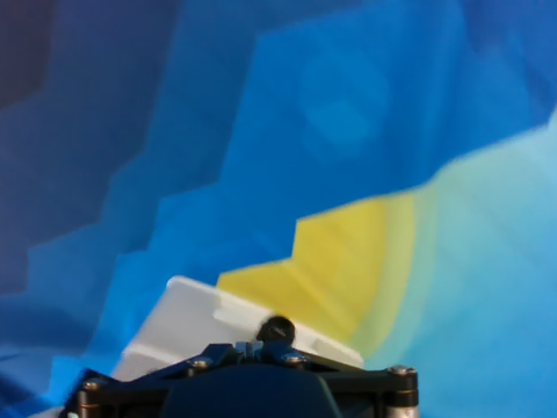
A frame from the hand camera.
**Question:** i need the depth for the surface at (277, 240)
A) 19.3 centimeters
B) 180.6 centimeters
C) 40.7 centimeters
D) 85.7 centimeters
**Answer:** C)

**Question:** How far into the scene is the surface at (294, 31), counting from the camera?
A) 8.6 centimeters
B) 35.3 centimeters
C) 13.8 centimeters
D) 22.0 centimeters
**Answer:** B)

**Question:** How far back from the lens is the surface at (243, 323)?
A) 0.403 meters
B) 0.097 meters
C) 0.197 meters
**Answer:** A)

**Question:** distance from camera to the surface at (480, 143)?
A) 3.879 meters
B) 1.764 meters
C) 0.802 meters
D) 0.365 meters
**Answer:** D)

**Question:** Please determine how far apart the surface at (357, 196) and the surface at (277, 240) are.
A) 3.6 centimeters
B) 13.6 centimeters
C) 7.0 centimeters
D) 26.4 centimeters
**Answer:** C)

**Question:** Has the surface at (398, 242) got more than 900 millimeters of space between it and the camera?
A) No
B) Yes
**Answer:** A)

